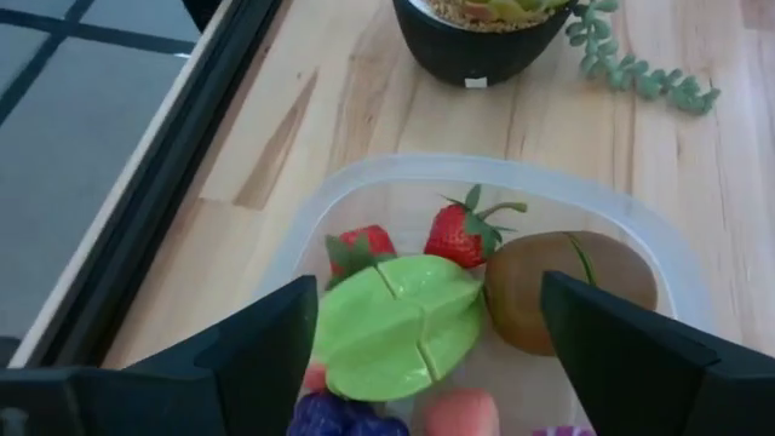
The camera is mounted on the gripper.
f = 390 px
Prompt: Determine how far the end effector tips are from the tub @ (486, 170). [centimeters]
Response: 8.6

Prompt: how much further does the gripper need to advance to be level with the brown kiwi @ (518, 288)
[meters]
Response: 0.035

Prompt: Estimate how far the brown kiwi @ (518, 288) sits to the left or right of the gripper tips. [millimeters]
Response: right: 38

